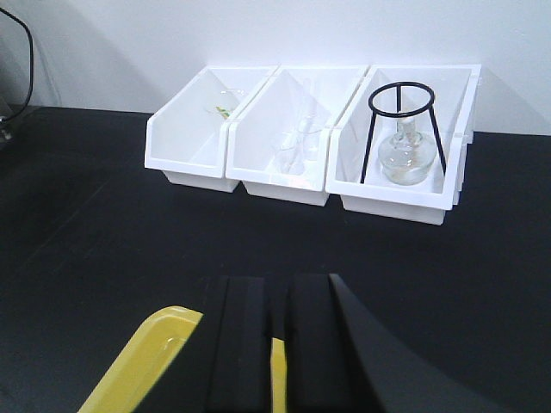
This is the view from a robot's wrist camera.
Query: At what distance from the camera does pixel 243,364 appear?
Result: 7.8 cm.
Query: What's the camera's distance to pixel 176,32?
Result: 77.4 cm.
Query: Tell me the distance between the camera and pixel 225,271.
Result: 56.0 cm.
Query: Give the depth of pixel 145,285 relative to the camera.
Result: 57.4 cm.
